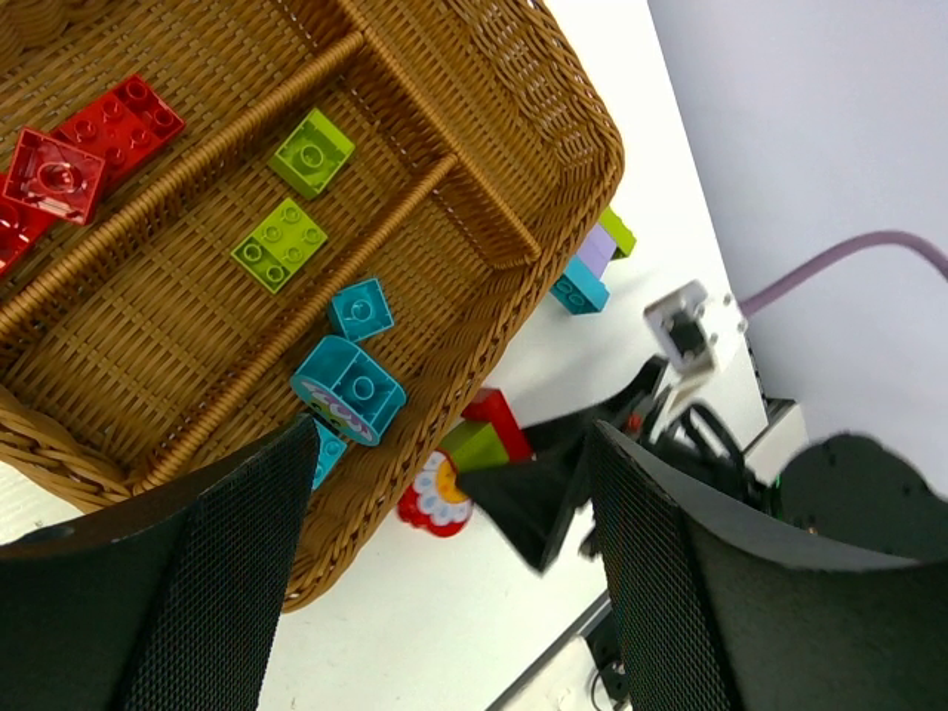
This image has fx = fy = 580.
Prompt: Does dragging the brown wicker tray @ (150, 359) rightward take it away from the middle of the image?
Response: no

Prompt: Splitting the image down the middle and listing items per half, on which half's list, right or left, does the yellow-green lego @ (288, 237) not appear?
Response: right

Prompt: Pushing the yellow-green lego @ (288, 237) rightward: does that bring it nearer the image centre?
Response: yes

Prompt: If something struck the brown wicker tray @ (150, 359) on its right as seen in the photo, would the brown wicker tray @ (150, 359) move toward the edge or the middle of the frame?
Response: the edge

